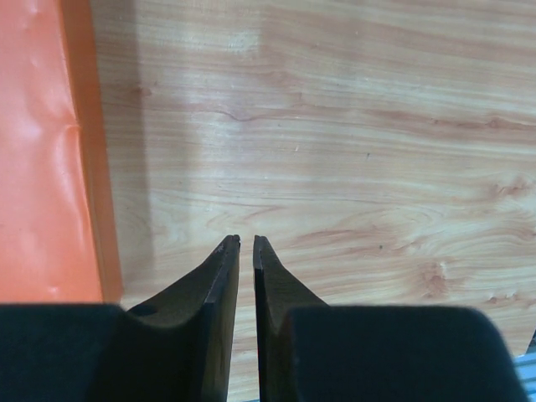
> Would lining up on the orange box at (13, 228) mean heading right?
no
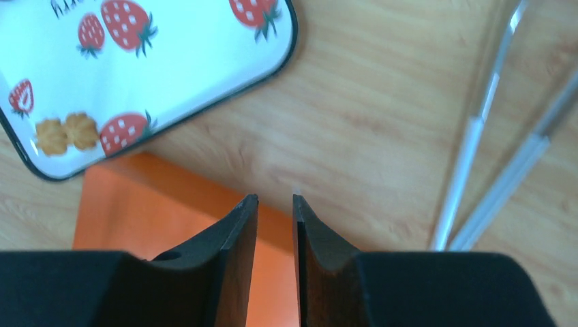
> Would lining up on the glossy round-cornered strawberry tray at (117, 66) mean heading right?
no
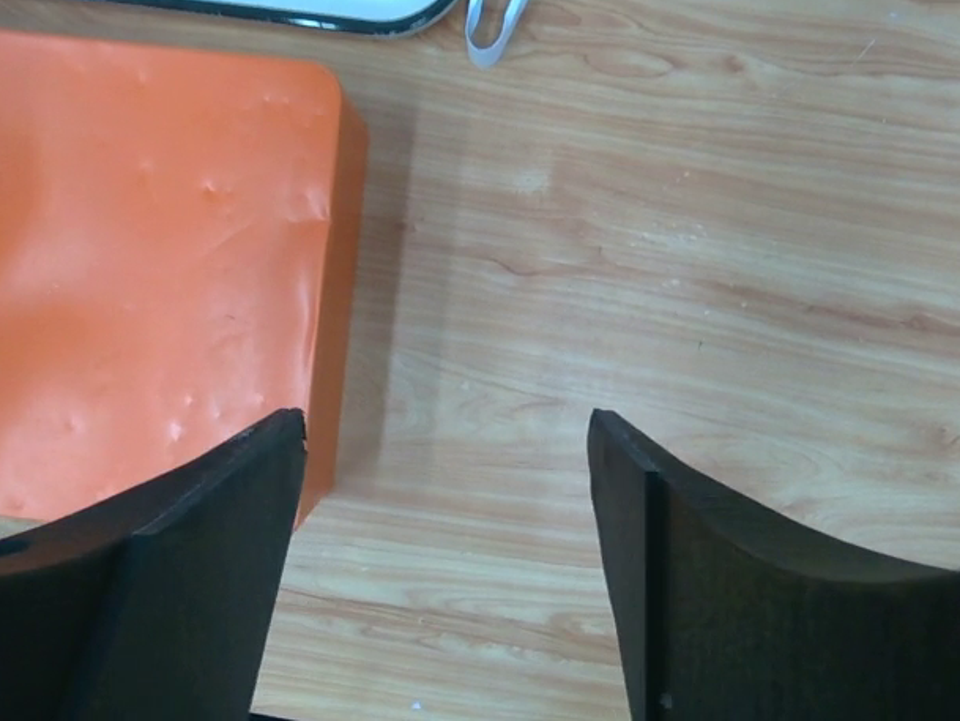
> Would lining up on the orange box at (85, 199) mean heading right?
no
